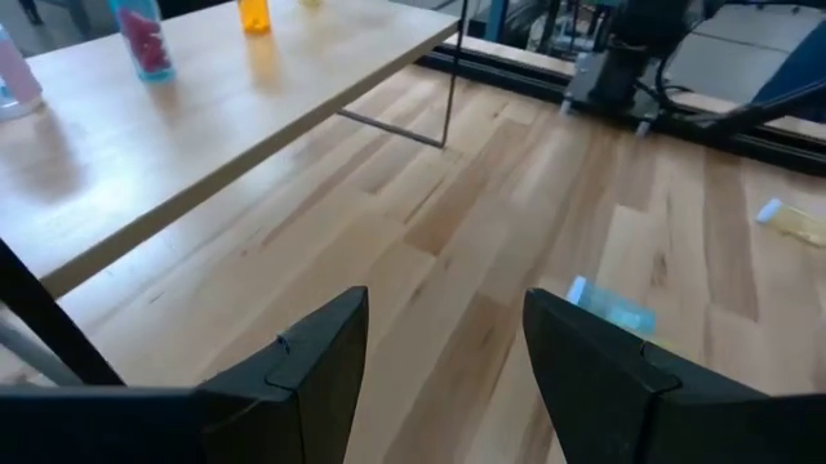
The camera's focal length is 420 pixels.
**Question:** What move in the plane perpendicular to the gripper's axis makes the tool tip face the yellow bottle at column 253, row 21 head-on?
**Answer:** Left: 5.6 inches, up: 4.1 inches.

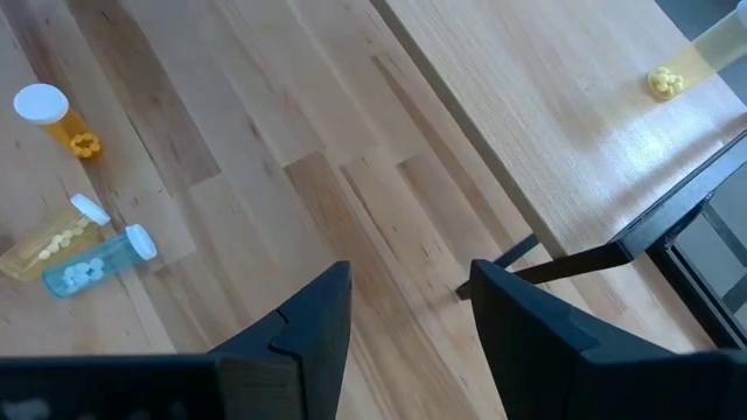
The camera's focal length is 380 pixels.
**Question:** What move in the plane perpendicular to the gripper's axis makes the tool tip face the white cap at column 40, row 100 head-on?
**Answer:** Left: 8.9 inches, up: 1.5 inches.

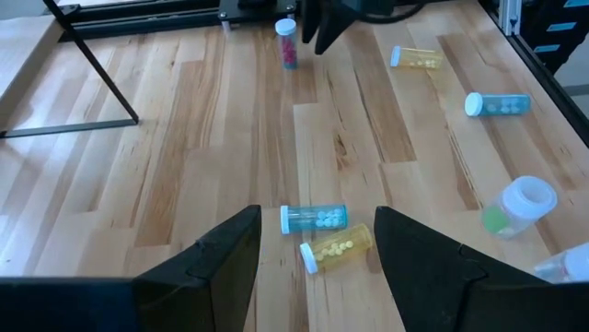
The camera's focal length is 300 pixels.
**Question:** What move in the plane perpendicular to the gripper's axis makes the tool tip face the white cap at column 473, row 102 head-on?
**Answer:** Right: 7.6 inches, up: 0.4 inches.

